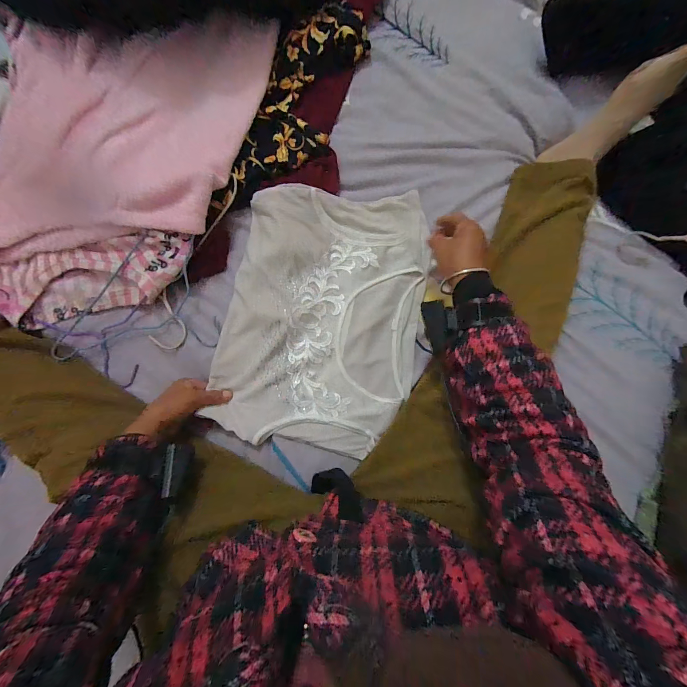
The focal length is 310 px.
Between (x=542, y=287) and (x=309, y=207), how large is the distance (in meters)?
0.39

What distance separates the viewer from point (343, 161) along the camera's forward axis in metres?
0.55

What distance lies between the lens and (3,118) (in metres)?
0.53

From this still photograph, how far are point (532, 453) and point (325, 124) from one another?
0.61 meters

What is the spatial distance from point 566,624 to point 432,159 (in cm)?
60.3

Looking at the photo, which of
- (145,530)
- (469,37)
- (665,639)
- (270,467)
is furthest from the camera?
(469,37)

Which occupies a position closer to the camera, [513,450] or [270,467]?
[513,450]

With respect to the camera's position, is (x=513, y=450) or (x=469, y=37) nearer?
(x=513, y=450)

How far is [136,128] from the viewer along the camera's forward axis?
506 millimetres

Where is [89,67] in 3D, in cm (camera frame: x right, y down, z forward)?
(-44.7, -48.6, 53.9)

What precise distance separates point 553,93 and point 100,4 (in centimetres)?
81.5

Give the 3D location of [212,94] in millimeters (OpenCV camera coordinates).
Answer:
(-231, -438, 539)

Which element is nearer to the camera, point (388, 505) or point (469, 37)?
point (388, 505)

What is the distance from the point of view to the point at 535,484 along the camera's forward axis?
25.3 cm

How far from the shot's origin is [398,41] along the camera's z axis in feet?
1.84

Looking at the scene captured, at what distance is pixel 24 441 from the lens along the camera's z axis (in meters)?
0.43

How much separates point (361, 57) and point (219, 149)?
1.071 ft

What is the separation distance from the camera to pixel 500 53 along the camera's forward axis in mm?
540

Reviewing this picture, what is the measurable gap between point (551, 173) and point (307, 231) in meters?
0.41

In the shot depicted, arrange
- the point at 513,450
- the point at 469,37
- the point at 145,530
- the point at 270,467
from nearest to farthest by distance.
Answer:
the point at 513,450
the point at 145,530
the point at 270,467
the point at 469,37

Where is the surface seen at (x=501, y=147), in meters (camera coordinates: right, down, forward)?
(0.282, -0.349, 0.545)

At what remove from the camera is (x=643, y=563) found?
19.1 cm

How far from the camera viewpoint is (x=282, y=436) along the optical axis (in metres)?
0.47
